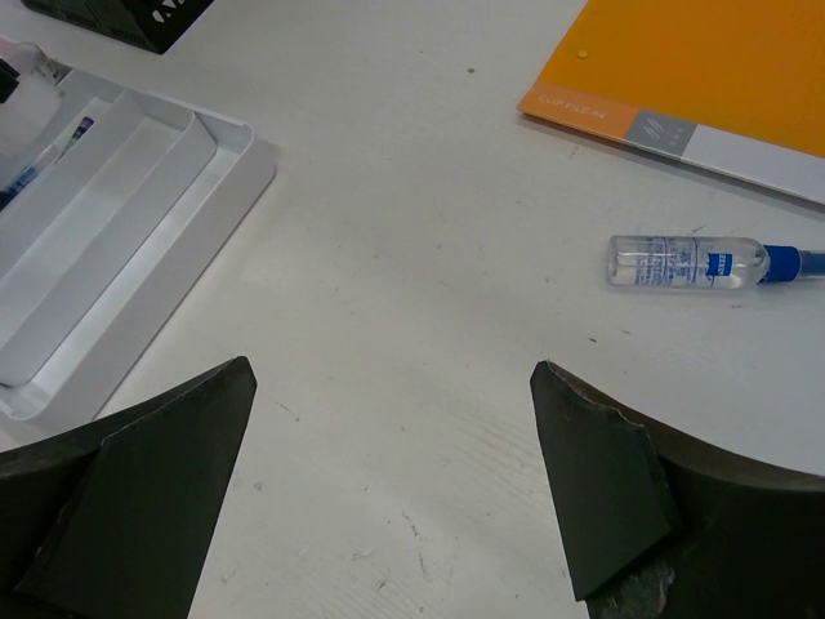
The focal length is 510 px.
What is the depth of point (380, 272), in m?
0.374
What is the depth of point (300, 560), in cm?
30.2
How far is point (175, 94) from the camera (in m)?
0.502
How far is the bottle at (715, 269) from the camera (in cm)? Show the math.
True size: about 3.2 cm
Endpoints: (715, 289), (716, 238)
Apparent size = sqrt((716 - 715)^2 + (289 - 238)^2) = 51 px
Depth = focal length * true size / apparent size = 510 * 3.2 / 51 = 32.0 cm
